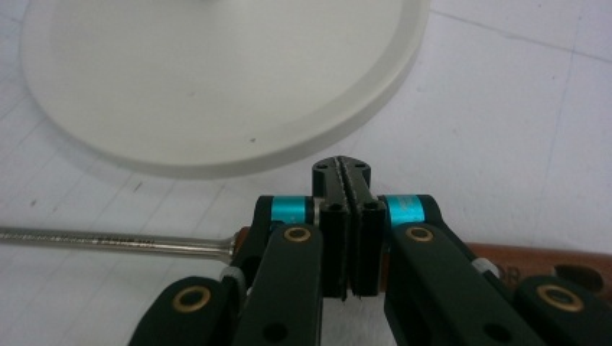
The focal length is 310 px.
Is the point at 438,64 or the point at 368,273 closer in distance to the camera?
the point at 368,273

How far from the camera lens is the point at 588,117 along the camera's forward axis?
134mm

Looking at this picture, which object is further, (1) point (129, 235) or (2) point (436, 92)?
(2) point (436, 92)

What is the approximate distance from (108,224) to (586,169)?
19.3cm

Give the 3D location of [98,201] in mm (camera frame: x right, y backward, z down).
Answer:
(-86, -129, 12)

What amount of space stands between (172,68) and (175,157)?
4.7 centimetres

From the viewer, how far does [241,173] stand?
13.0 cm

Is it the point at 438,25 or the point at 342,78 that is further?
the point at 438,25

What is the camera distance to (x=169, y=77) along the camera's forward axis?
0.462ft

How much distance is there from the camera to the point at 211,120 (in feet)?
0.427

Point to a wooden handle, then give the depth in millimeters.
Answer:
(534,263), 82 millimeters

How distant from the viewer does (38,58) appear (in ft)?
0.487

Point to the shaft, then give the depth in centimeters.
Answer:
(108,241), 12.2 centimeters

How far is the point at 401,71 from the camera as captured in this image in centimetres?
13.6

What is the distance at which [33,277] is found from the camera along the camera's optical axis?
11.8 centimetres

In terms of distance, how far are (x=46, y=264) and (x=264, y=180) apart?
0.089m

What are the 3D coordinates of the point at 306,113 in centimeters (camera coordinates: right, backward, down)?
(0.0, -12.9, -2.4)

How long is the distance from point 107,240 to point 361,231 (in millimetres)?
105

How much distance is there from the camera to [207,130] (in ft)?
0.421
